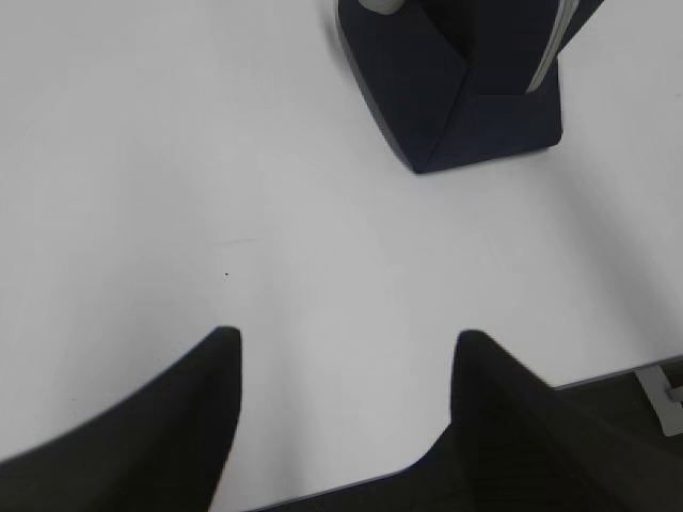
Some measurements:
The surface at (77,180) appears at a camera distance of 436 millimeters.
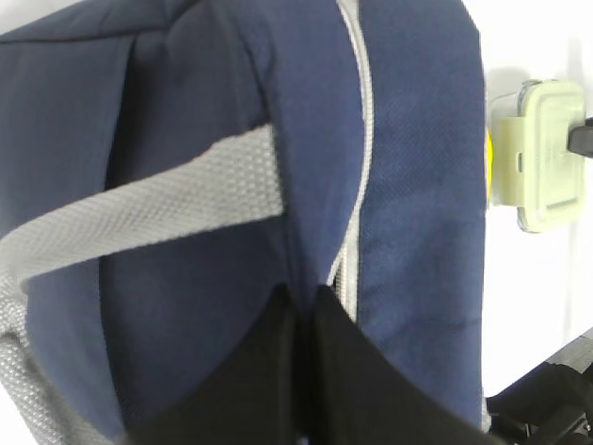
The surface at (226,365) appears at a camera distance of 79 millimeters.
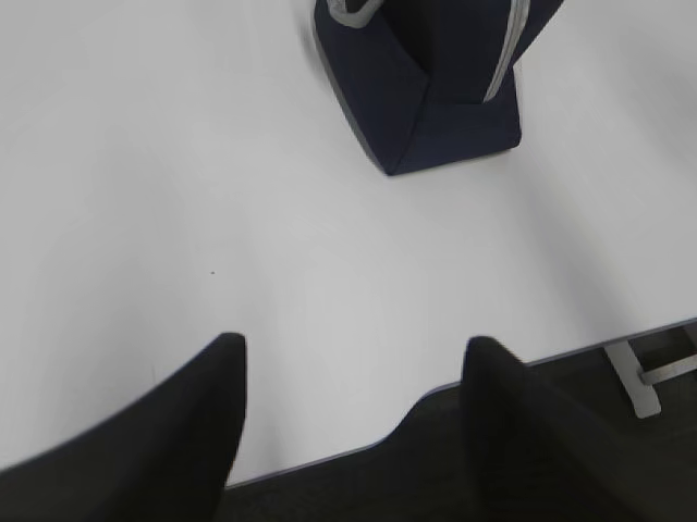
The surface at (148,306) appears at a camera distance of 422 millimeters.
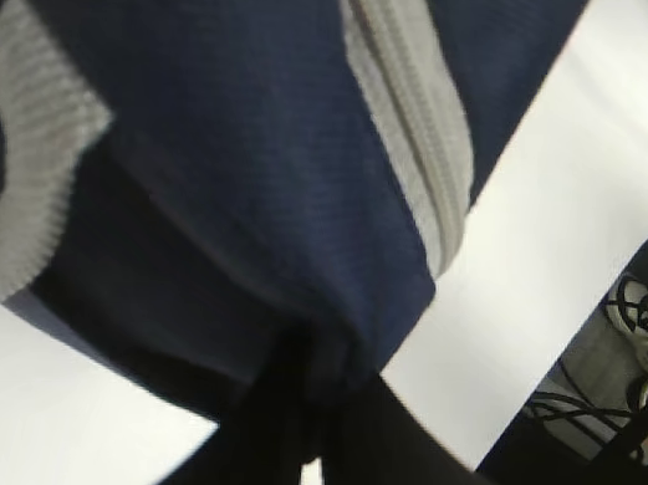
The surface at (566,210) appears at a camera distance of 412 millimeters.
